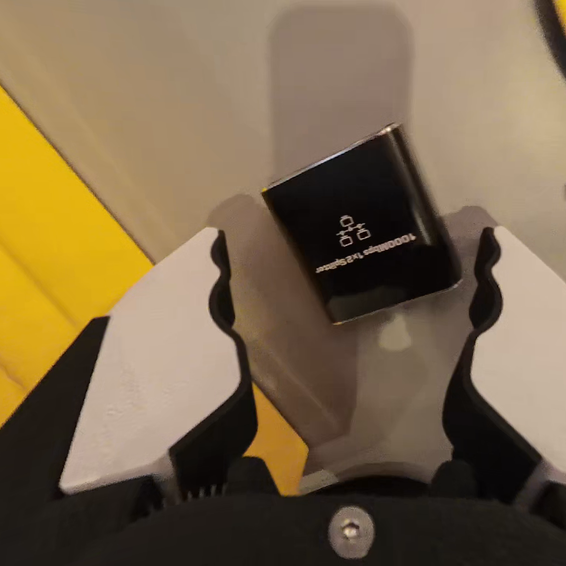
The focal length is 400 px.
Depth estimate for the black switch @ [362, 225], please.
[a] 226 mm
[b] 130 mm
b
Is pixel [15, 164] less than 300 mm out from the lens?
[a] Yes
[b] No
a
What's the camera depth reading for pixel [355, 171]?
[a] 123 mm
[b] 61 mm
a
what depth is pixel [444, 182] at
[a] 46 mm
[b] 132 mm
[c] 93 mm
[d] 65 mm
b
So how far is the black switch @ [362, 225] from pixel [252, 213]?
[a] 55 mm
[b] 103 mm
[c] 194 mm
a
Length of the straight line joining pixel [15, 164] and pixel [380, 48]?
[a] 206 mm
[b] 460 mm
[c] 308 mm
[d] 138 mm
d
Find the depth of pixel [252, 213].
[a] 74 mm
[b] 168 mm
[c] 112 mm
b
Checking: how far is pixel [138, 271] from my camera right now?
[a] 327 mm
[b] 185 mm
b
